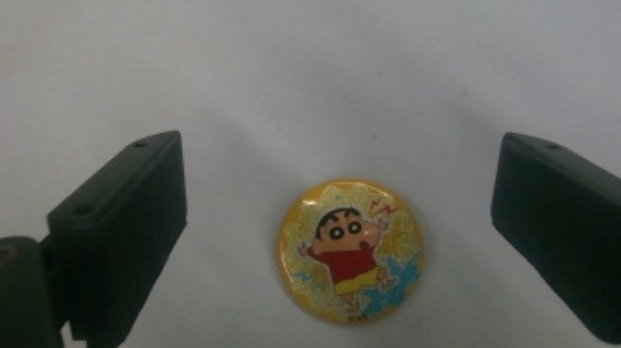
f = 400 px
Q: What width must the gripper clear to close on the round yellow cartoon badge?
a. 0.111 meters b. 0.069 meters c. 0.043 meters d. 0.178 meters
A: c
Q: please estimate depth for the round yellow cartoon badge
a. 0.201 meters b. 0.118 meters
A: b
